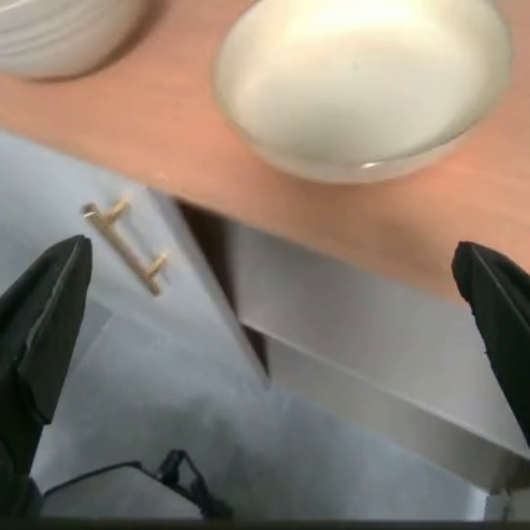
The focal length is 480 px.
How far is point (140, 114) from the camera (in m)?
0.28
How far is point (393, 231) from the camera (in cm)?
21.5
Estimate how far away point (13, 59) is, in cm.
28.1
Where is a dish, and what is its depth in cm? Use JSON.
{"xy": [361, 74], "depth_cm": 26.2}
